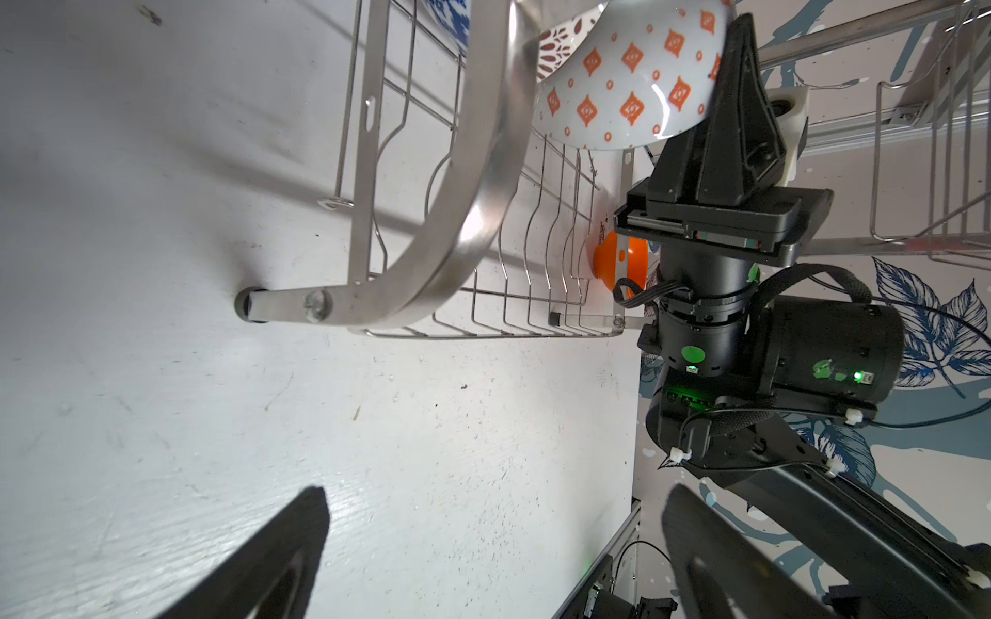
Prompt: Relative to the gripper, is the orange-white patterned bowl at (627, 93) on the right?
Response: yes

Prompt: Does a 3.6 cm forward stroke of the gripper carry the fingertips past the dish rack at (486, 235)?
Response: yes

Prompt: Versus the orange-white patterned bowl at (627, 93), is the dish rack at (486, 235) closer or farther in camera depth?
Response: closer

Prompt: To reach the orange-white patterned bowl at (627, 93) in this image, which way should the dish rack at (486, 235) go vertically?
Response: up

